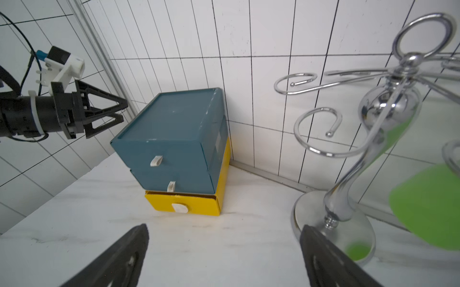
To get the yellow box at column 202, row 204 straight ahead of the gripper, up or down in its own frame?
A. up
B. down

B

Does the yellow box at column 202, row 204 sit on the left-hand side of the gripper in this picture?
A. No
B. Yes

B

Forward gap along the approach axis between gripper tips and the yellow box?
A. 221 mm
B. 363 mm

A

